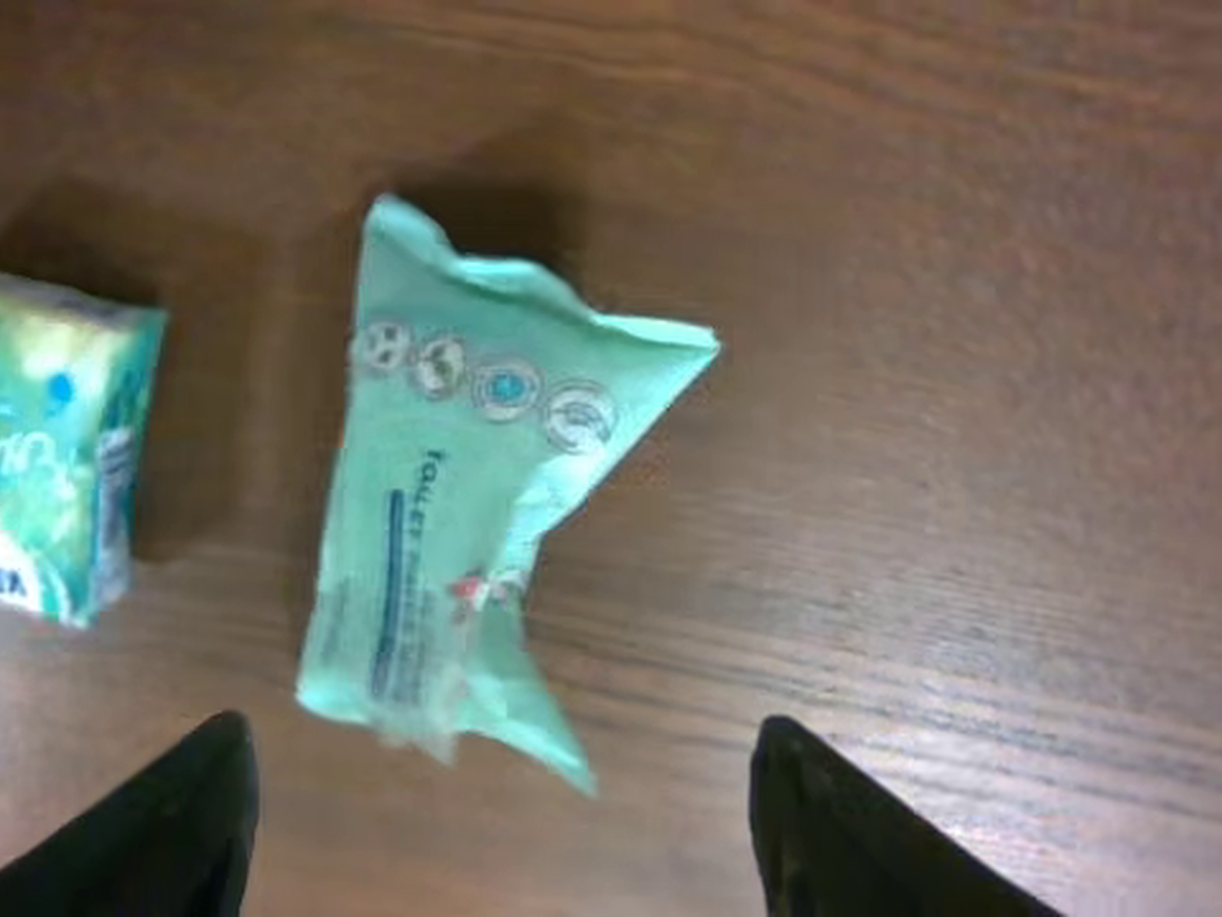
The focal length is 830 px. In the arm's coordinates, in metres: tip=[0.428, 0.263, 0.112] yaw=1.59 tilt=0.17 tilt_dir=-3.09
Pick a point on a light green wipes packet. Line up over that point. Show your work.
Light green wipes packet: pixel (469, 510)
Spot straight below the gripper: (503, 522)
Gap right in the picture ≈ -0.007 m
Gap up in the picture ≈ 0.002 m
Picture right, in the arm's axes = (cos(yaw), sin(yaw)) = (cos(1.59), sin(1.59)) = (-0.019, 1.000)
Picture up, in the arm's axes = (-sin(yaw), cos(yaw)) = (-1.000, -0.019)
Move = gap right × picture right + gap up × picture up = -0.007 × (-0.019, 1.000) + 0.002 × (-1.000, -0.019) = (-0.002, -0.007) m
Target = tip + move = (0.428, 0.263) + (-0.002, -0.007) = (0.426, 0.256) m
Length of the move = √((-0.002)² + (-0.007)²) = 0.007 m
Lined up to begin with (within 0.02 m)? 0.007 < 0.02, so yes
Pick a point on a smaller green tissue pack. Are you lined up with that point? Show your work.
Smaller green tissue pack: pixel (19, 441)
Spot straight below the gripper: (503, 522)
Gap right in the picture ≈ -0.106 m
Gap up in the picture ≈ 0.014 m
Picture right, in the arm's axes = (cos(yaw), sin(yaw)) = (cos(1.59), sin(1.59)) = (-0.019, 1.000)
Picture up, in the arm's axes = (-sin(yaw), cos(yaw)) = (-1.000, -0.019)
Move = gap right × picture right + gap up × picture up = -0.106 × (-0.019, 1.000) + 0.014 × (-1.000, -0.019) = (-0.012, -0.106) m
Target = tip + move = (0.428, 0.263) + (-0.012, -0.106) = (0.416, 0.157) m
Length of the move = √((-0.012)² + (-0.106)²) = 0.107 m
Lined up (within 0.02 m)? 0.107 ≥ 0.02, so no
